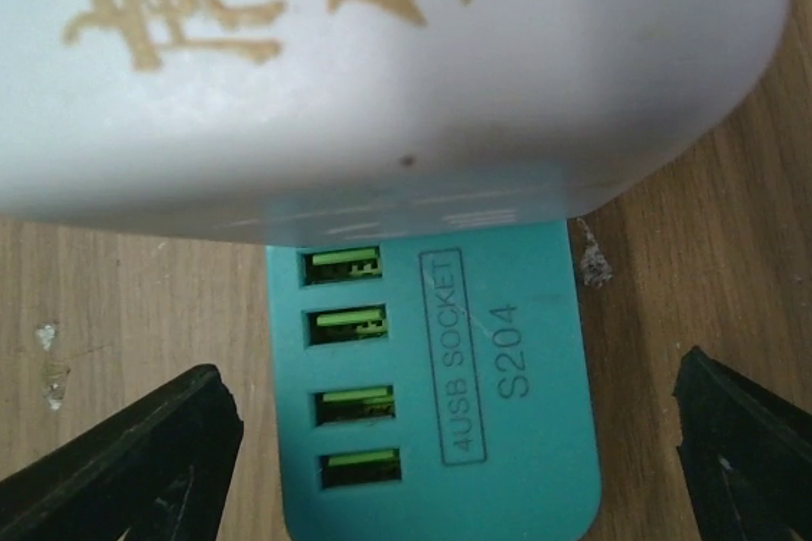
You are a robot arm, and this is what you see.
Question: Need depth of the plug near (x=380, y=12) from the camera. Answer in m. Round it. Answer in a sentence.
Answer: The z-distance from the camera to the plug near (x=380, y=12) is 0.03 m.

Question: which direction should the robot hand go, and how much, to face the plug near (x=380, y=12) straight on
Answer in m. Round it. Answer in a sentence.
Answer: To aim the arm at the plug near (x=380, y=12), jog it 0.00 m to the left and 0.07 m up.

